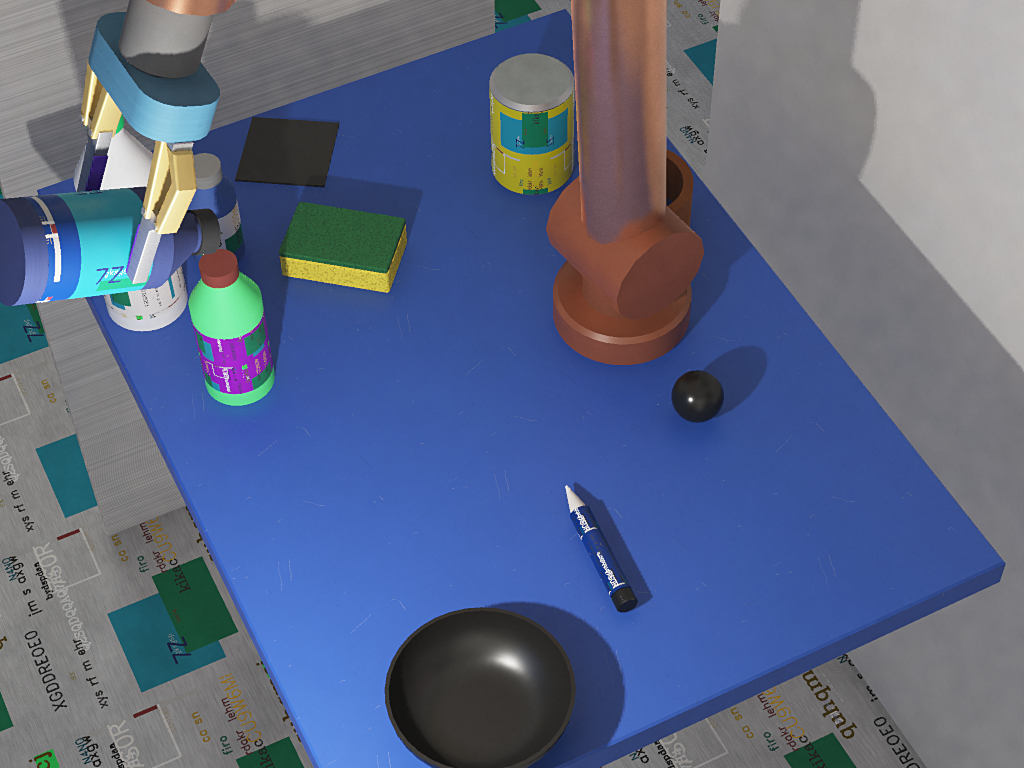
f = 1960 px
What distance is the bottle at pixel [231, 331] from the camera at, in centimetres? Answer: 155 centimeters.
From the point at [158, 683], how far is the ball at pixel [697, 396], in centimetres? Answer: 104 centimeters.
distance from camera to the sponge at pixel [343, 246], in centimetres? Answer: 169 centimeters.
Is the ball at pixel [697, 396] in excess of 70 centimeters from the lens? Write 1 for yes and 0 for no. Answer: 1
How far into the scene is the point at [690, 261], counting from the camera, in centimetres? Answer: 159 centimeters.
